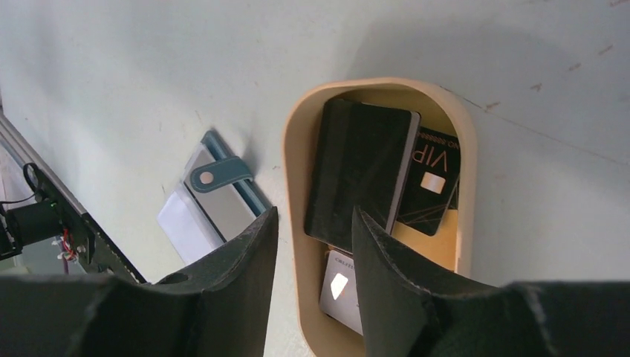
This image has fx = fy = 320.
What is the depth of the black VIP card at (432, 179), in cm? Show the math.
Actual size: about 5.2 cm
Opposite edges: (420, 230), (444, 134)
Size in the image = sqrt((444 - 420)^2 + (230 - 134)^2) = 99 px
Distance = focal length * actual size / size in the image = 320 * 5.2 / 99 = 16.8 cm
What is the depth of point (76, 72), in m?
0.405
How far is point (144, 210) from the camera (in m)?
0.394
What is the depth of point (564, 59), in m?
0.142
